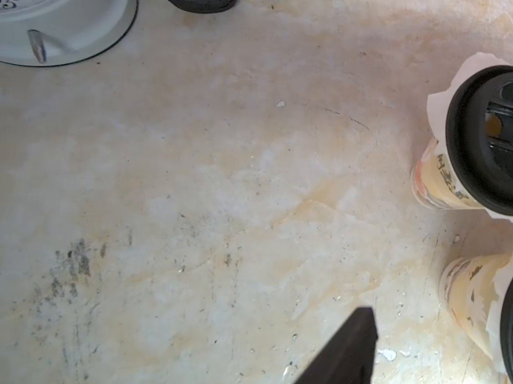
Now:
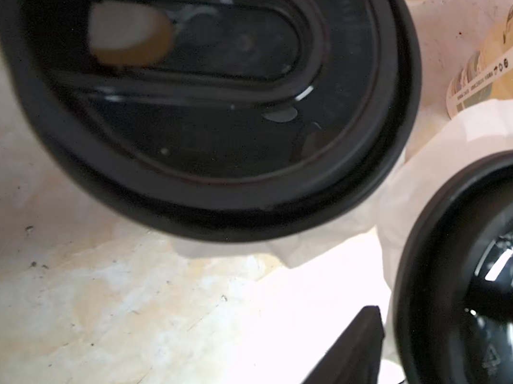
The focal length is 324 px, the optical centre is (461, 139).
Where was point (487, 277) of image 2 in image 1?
out of view
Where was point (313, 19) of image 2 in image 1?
out of view
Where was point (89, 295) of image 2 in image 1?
out of view
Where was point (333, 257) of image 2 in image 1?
out of view
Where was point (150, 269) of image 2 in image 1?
hidden
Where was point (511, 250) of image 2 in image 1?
out of view
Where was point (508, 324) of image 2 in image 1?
out of view
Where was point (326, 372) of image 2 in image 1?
on the gripper
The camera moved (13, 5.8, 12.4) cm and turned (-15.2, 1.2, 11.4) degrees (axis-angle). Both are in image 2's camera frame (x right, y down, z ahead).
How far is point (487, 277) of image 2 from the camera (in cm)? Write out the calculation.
Same point in image 1: out of view, so can't triangulate
Estimated depth ≈ 8.6 cm
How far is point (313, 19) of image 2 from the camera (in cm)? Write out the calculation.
Same point in image 1: out of view, so can't triangulate
Estimated depth ≈ 7.6 cm
